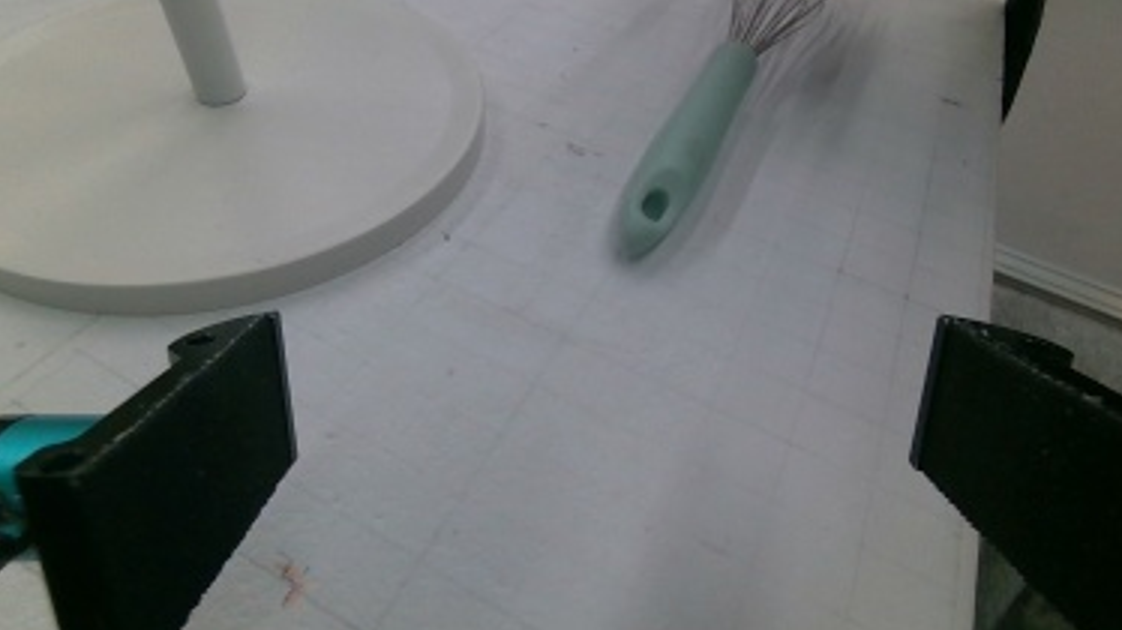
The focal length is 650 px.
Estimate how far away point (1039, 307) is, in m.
1.024
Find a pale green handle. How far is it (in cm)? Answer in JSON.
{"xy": [676, 163], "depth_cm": 23.0}
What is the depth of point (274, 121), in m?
0.248
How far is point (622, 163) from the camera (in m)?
0.267
